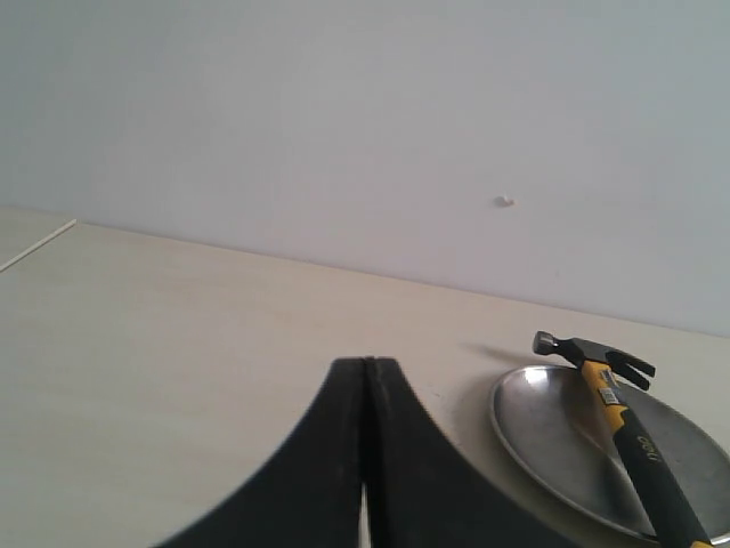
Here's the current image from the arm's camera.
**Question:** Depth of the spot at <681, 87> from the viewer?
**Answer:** Maybe 59.0 centimeters.

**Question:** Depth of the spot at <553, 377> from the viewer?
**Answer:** Maybe 52.9 centimeters.

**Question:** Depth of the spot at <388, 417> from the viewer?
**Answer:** Maybe 9.0 centimeters.

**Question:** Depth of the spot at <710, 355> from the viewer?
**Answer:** Maybe 65.9 centimeters.

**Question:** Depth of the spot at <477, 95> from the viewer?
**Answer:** Maybe 60.8 centimeters.

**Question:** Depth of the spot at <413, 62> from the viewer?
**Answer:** Maybe 59.8 centimeters.

